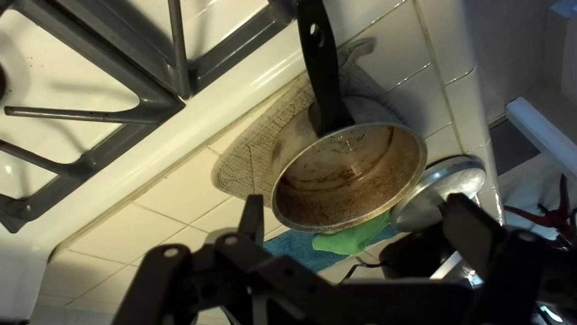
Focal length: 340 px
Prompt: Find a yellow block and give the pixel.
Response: There isn't a yellow block in this view.

